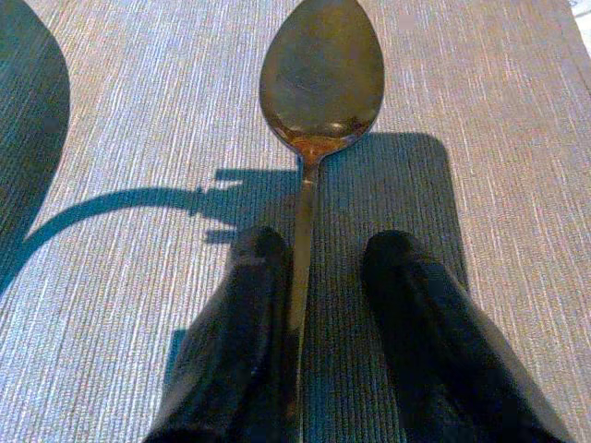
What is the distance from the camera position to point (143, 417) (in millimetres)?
89

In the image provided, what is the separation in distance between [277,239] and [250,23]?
9.5 centimetres

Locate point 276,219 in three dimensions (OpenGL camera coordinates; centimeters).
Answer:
(-0.6, 0.0, -11.2)

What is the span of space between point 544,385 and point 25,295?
0.454 feet

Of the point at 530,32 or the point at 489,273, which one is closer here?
the point at 489,273

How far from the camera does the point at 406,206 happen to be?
116mm

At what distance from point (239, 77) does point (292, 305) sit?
3.37 inches

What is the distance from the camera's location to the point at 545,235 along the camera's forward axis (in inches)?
4.35

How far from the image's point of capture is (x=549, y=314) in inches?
3.95

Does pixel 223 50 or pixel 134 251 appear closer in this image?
pixel 134 251

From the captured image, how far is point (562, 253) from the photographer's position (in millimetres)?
108

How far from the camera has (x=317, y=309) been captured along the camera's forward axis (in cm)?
10.1

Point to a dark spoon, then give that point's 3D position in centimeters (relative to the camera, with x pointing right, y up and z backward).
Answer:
[321, 75], at (0.9, 4.7, -12.3)

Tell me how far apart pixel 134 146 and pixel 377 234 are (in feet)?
0.28

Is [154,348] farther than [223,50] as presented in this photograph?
No

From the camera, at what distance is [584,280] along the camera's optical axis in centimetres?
10.4

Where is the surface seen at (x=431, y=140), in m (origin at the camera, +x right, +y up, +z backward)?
(0.046, 0.026, -0.126)

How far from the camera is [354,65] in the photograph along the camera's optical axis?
0.12m
